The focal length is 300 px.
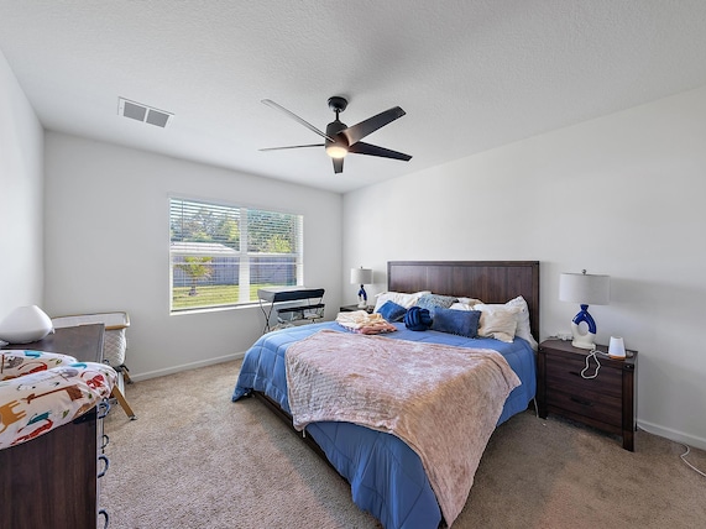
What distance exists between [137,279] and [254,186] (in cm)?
182

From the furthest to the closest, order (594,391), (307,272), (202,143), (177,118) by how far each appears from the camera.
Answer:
(307,272) → (202,143) → (177,118) → (594,391)

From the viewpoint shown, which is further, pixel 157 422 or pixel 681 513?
pixel 157 422

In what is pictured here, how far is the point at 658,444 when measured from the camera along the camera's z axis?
83.4 inches

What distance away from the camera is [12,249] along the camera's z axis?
2.20 metres

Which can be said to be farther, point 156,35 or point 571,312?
point 571,312

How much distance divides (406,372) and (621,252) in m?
2.10

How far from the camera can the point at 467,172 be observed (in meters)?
3.45

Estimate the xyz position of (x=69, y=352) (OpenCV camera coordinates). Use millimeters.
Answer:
(-1509, 473, 1668)

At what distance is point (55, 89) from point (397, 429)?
327cm

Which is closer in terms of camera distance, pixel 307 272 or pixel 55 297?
pixel 55 297

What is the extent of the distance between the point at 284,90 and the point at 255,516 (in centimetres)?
266

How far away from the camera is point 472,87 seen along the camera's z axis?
211 cm

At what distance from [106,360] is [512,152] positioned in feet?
14.2

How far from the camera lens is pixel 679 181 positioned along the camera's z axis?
2150 mm

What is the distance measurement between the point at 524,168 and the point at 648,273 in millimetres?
1389

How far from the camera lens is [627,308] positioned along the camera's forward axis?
238cm

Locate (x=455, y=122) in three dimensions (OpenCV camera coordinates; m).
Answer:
(0.92, -1.26, 2.64)

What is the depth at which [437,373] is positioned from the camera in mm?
1868

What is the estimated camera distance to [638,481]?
5.77 feet

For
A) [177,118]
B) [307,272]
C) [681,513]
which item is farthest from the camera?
[307,272]

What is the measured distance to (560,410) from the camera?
2.39 m

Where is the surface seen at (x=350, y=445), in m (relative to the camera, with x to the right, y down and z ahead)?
(-0.01, 0.97, 1.62)
